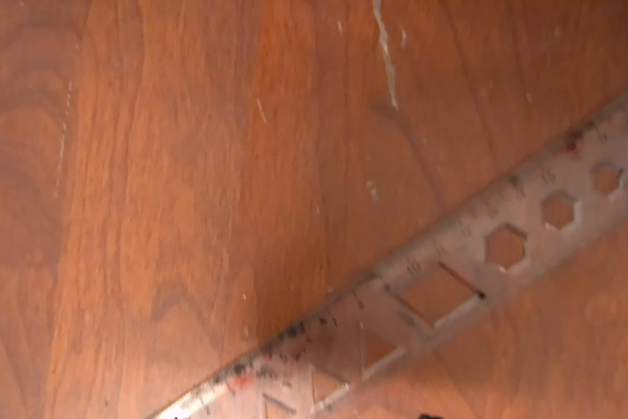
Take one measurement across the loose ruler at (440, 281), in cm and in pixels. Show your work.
True size ≈ 3.1 cm
Edge pixels: (412, 240), (468, 323)
Size in the image = √((468 − 412)² + (323 − 240)²) = 100 px
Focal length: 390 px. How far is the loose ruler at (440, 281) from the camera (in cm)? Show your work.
Depth = focal length × true size / size in the image = 390 × 3.1 / 100 = 12.1 cm
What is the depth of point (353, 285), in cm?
12.5
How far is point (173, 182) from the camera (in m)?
0.126
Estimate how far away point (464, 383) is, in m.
0.125
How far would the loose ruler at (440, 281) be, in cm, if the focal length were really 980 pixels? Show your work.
Depth = focal length × true size / size in the image = 980 × 3.1 / 100 = 30.4 cm
